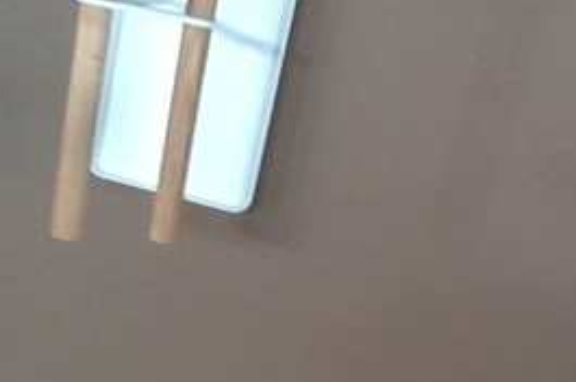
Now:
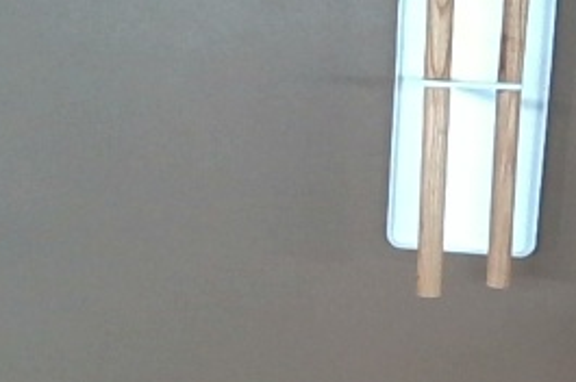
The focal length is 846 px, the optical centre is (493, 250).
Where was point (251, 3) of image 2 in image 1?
out of view
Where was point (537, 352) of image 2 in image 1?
[242, 317]
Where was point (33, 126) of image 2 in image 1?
out of view
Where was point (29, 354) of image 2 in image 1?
out of view
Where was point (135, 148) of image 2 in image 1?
out of view
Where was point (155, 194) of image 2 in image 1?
out of view
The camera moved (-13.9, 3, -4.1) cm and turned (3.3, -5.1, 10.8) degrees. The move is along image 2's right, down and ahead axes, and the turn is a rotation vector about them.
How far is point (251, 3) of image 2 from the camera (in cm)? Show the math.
In image 1: out of view, so can't triangulate
Depth ≈ 57.7 cm
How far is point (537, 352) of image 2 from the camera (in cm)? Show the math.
In image 1: (242, 317)
Lens distortion: small
Corrected for the turn = (242, 317) rotated by (-3.3, 5.1, -10.8) degrees = (341, 402)
Shift in x = 341 - 537 = -196 px
Pixels from centre = 341 - 493 = -152 px
Depth = (focal length · move right - pixels from centre · move ahead) / shift = (846 · (-13.9) - (-152) · (-4.1)) / (-196) = (-11759.4 - 623.2) / (-196) = -12382.6 / (-196) = 63.2 cm
